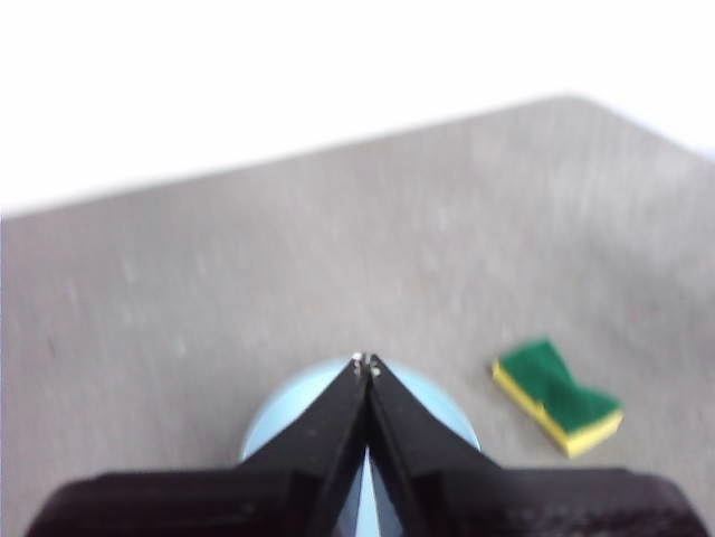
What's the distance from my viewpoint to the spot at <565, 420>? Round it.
45 cm

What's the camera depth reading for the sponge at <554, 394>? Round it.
47 cm

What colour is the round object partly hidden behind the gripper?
It is pale blue.

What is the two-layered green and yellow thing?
A scrubbing sponge.

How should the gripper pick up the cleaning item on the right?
Gently pinch it by its sides.

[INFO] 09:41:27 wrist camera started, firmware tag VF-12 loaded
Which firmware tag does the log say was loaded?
The log says firmware tag VF-12 was loaded.

